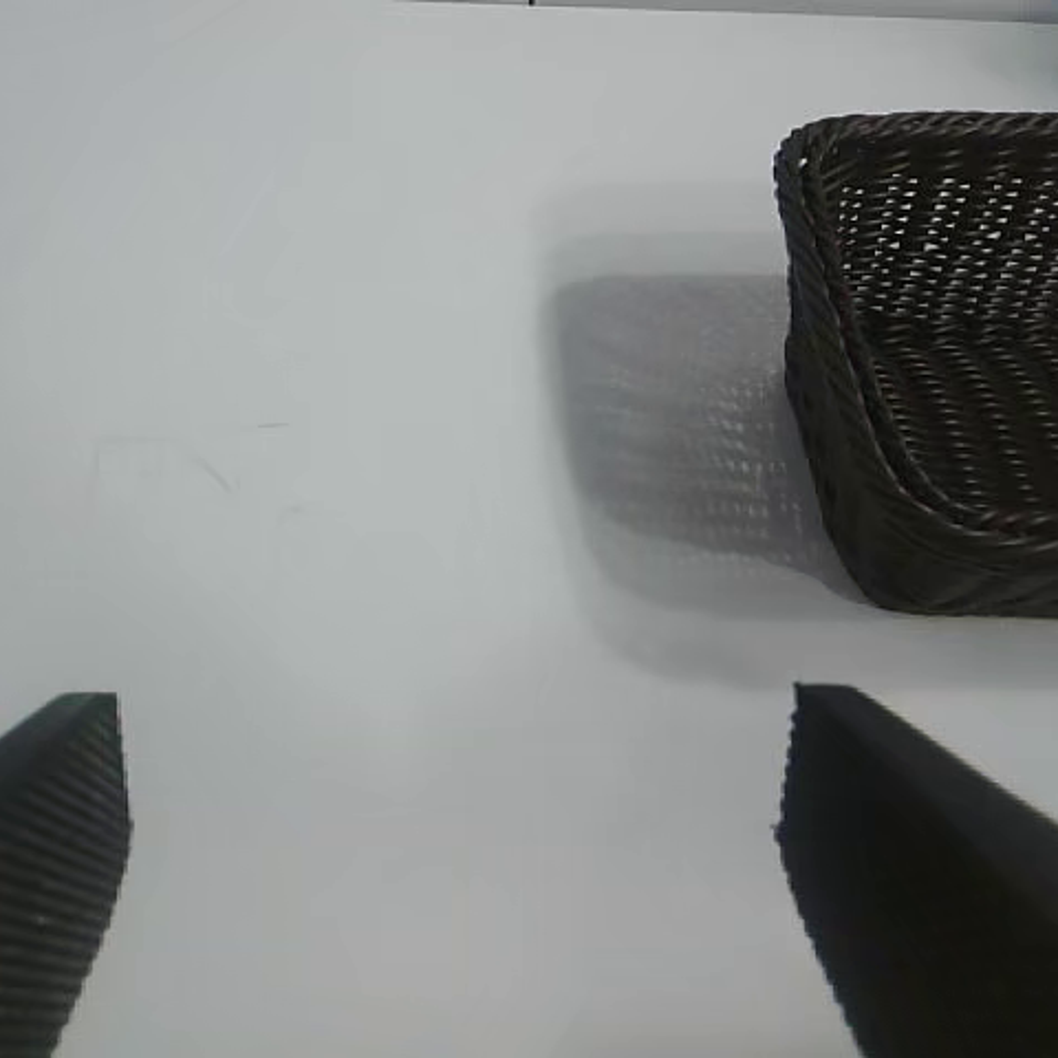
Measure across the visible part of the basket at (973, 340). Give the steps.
Physical span ≈ 19.0 cm
Opposite edges: (966, 113), (966, 613)
Span in pixels = 613 - 113 = 500 px
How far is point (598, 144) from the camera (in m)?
0.576
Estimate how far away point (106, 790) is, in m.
0.115
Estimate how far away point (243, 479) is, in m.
0.437
